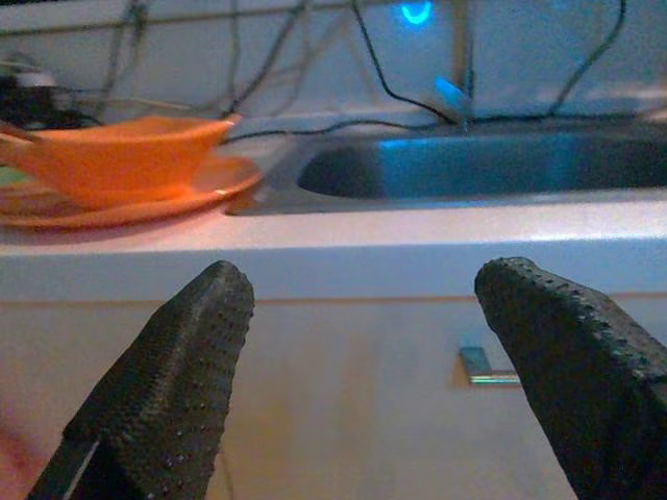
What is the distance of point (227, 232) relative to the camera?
0.285 metres

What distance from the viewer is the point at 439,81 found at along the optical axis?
62.8 centimetres

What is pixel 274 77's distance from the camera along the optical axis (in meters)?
0.689

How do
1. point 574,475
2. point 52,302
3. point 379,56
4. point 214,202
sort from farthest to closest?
point 379,56
point 214,202
point 52,302
point 574,475

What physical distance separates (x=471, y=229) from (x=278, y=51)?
53.8cm

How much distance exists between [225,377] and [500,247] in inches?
7.72

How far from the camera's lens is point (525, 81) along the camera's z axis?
672 mm

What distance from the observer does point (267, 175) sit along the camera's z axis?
0.435m

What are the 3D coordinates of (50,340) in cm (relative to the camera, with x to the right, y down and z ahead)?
(-20.2, 6.2, 29.8)

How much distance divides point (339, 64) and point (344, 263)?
52.5 cm

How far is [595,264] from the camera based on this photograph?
0.239 metres

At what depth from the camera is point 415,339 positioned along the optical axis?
27.6cm

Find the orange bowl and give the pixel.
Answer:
[124,156]

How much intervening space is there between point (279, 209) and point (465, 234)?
141mm

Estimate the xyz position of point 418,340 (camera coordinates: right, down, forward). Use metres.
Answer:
(0.054, 0.057, 0.276)

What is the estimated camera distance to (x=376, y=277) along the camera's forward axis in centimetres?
25.4

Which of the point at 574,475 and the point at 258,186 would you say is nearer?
the point at 574,475

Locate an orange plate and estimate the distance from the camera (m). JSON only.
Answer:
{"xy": [156, 198], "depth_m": 0.333}

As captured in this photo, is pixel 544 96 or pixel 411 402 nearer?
pixel 411 402
